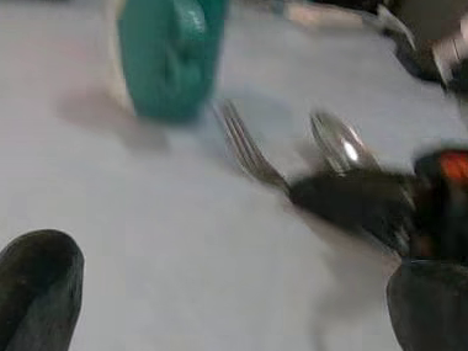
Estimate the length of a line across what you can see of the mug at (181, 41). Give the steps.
Real span ~ 7.0 cm
Opposite edges: (114, 28), (220, 49)
Apparent span = sqrt((220 - 114)**2 + (49 - 28)**2) = 108 px
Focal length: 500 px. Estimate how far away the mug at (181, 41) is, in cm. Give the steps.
Distance = focal length * real span / apparent span = 500 * 7.0 / 108 = 32.4 cm
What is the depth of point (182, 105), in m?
0.347
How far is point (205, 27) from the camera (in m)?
0.307
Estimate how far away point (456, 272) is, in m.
0.086
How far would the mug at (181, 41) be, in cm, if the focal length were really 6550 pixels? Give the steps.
Distance = focal length * real span / apparent span = 6550 * 7.0 / 108 = 424.5 cm
